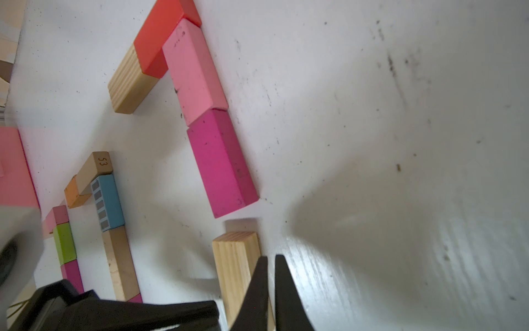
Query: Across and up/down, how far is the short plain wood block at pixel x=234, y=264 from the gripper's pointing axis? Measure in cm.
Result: Move 2.2 centimetres left and 2.2 centimetres down.
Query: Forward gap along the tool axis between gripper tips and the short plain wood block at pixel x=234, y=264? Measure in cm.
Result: I'd say 1.8 centimetres.
